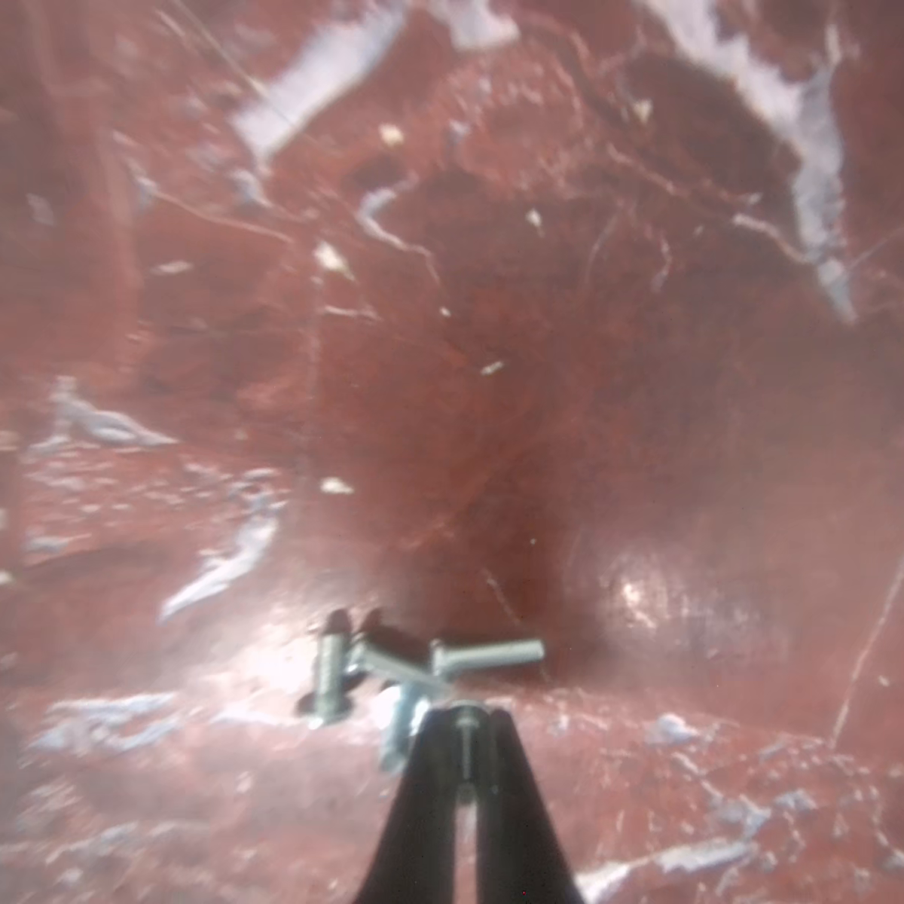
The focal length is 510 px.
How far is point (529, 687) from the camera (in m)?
0.109
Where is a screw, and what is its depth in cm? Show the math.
Pixel: (452, 661)
Opposite edges: (430, 659), (543, 657)
Apparent span = sqrt((543 - 430)^2 + (659 - 657)^2) = 113 px
Physical span: about 2.3 cm
Distance = focal length * physical span / apparent span = 510 * 2.3 / 113 = 10.4 cm
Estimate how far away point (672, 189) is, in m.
0.089
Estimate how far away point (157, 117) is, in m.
0.089
